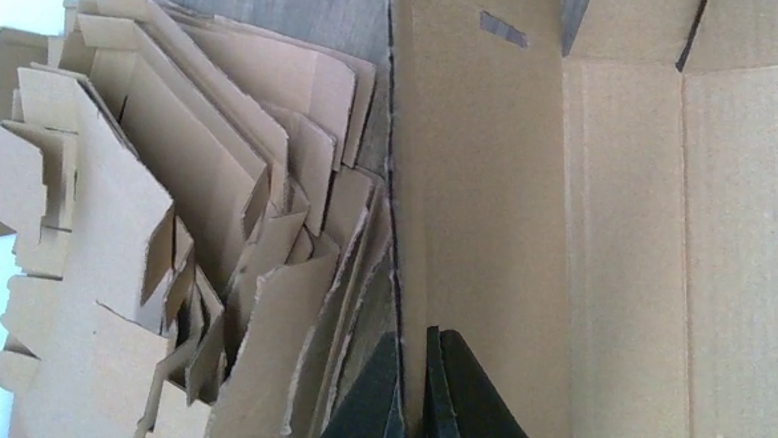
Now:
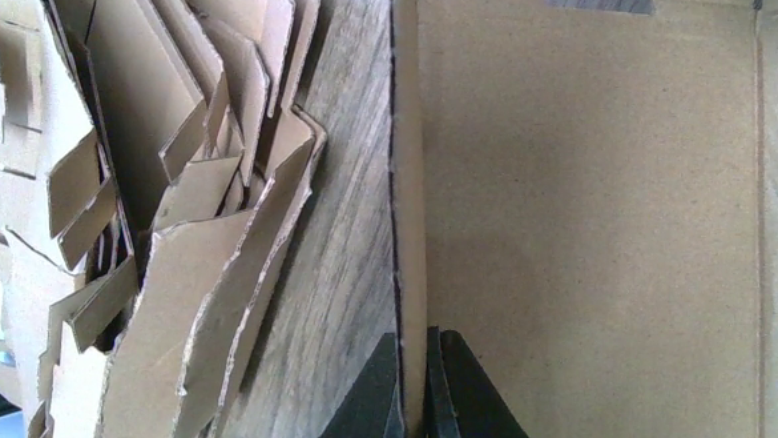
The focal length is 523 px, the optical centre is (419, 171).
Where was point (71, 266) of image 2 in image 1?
[167, 327]
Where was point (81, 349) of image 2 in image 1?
[190, 402]
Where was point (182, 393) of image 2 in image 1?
[287, 432]
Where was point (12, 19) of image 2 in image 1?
[52, 125]
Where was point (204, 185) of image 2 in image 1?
[279, 240]
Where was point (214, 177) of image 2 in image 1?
[287, 231]
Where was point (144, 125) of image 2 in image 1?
[190, 205]
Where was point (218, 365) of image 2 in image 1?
[314, 402]
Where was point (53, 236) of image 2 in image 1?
[143, 303]
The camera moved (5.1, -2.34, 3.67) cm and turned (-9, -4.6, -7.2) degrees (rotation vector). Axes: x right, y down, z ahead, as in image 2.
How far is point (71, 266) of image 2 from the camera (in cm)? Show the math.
In image 1: (167, 327)
Lens distortion: small
With the camera's turn undone = (167, 327) rotated by (9, 4.6, 7.2) degrees = (212, 209)
Parallax in x = 212 − 71 = 141 px
Pixels from centre = 212 − 419 = -207 px
Depth = (focal length × move right − pixels from centre × move ahead) / parallax = (523 × 5.1 − (-207) × 3.67) / 141 = (2667.3 − (-759.69)) / 141 = 3426.99 / 141 = 24.3 cm
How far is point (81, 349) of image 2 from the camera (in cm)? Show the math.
In image 1: (190, 402)
Lens distortion: small
With the camera's turn undone = (190, 402) rotated by (9, 4.6, 7.2) degrees = (228, 279)
Parallax in x = 228 − 81 = 147 px
Pixels from centre = 228 − 419 = -191 px
Depth = (focal length × move right − pixels from centre × move ahead) / parallax = (523 × 5.1 − (-191) × 3.67) / 147 = (2667.3 − (-700.97)) / 147 = 3368.27 / 147 = 22.9 cm
